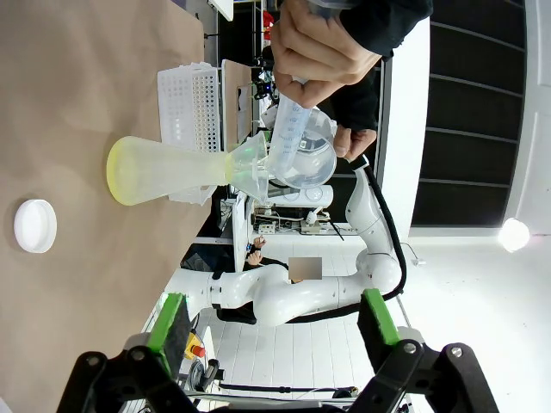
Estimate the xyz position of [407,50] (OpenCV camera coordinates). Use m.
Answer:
(1.873, -2.271, 3.682)

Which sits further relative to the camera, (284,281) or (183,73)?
(284,281)

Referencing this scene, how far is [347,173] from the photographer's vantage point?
4921 mm

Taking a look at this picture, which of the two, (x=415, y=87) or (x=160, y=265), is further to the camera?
(x=415, y=87)

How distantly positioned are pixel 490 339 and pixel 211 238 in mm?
3338

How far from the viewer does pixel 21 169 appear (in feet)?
0.735

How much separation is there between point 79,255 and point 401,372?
36.7cm

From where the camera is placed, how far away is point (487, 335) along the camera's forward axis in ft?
9.515

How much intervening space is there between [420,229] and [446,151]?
146.4 centimetres

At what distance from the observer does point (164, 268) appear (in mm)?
608

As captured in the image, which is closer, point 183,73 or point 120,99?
point 120,99

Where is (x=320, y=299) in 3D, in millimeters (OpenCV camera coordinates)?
(131, 248, 850)

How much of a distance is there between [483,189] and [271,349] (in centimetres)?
463.3

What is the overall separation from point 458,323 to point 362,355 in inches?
52.79

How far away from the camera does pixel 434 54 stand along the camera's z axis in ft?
12.399

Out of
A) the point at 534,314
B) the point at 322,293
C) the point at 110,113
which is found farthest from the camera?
the point at 534,314

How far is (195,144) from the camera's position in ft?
1.888

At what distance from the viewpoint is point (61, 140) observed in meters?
0.284

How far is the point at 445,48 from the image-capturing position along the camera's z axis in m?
3.720

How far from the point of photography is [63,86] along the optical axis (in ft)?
0.887

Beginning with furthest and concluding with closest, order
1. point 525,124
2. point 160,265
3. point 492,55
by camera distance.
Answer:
point 525,124 > point 492,55 > point 160,265

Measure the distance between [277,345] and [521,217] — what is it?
204.03 inches

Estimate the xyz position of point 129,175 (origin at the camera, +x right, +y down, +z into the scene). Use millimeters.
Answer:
(-202, -52, 401)
